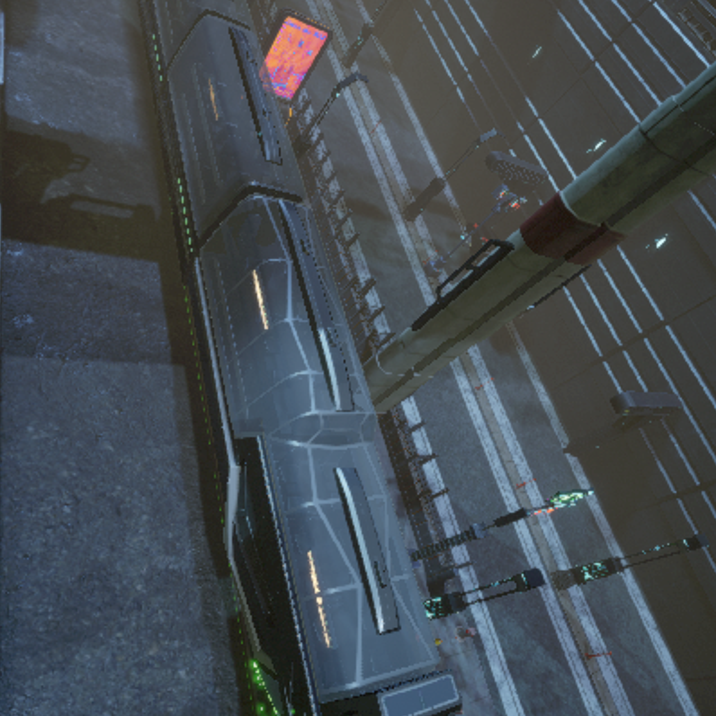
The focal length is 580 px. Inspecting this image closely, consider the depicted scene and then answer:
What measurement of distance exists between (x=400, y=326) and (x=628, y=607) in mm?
13778

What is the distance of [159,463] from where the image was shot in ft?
53.3

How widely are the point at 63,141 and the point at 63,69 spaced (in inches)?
169

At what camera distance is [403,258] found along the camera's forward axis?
88.7 ft

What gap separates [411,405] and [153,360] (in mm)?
9630

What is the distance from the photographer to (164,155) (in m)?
20.7

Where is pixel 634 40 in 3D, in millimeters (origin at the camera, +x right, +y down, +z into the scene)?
(11465, -13401, 25594)

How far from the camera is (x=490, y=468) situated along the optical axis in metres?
22.8

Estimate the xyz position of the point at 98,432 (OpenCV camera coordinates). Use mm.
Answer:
(-7402, 2112, 15623)

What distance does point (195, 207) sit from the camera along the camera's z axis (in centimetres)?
1771

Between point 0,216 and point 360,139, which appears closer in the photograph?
point 0,216

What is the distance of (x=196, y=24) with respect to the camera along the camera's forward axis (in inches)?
770

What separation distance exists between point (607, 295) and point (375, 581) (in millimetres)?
18832

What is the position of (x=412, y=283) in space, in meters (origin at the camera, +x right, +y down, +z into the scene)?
(2.35, -3.38, 26.38)

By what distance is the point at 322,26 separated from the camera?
23461mm

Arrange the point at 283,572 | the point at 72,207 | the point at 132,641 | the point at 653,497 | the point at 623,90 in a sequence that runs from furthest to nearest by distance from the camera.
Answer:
the point at 623,90 > the point at 653,497 > the point at 72,207 > the point at 132,641 > the point at 283,572

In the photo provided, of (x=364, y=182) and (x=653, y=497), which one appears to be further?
(x=364, y=182)

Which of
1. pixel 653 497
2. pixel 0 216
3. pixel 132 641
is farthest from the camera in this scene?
pixel 653 497

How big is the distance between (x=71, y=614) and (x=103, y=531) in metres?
2.08

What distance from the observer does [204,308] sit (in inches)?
639

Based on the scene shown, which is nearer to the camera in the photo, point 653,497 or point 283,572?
point 283,572

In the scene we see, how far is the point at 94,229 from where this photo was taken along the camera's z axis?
19090 mm

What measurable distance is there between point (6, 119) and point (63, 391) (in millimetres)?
10989
